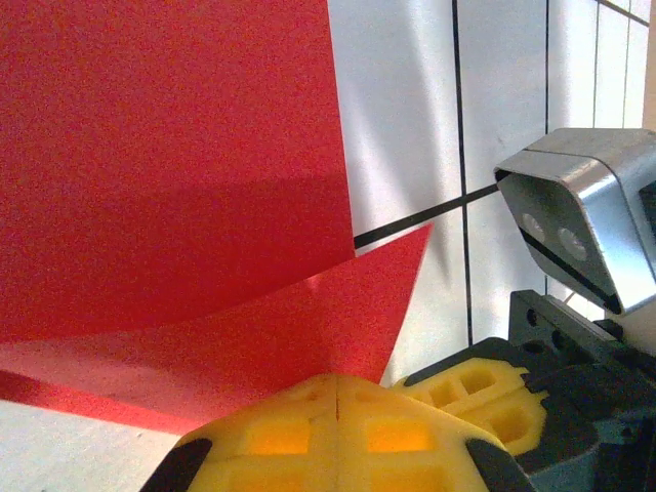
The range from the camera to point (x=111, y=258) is 75 millimetres.
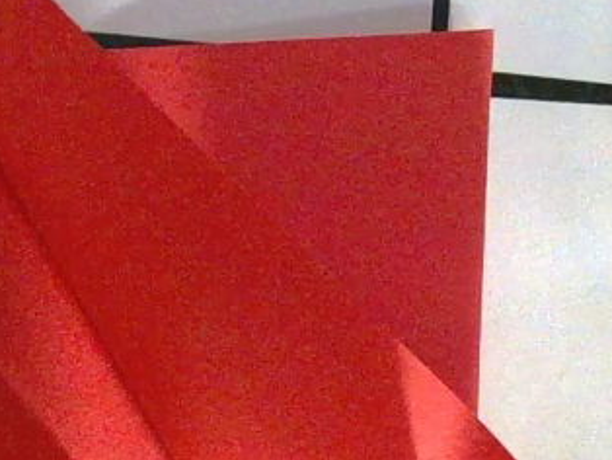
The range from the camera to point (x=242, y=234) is 80 millimetres.
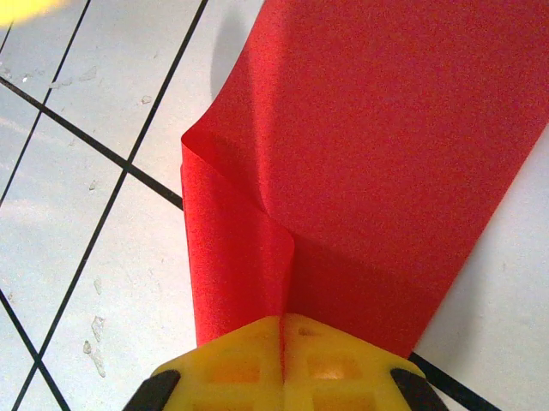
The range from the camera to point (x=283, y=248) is 99 millimetres.
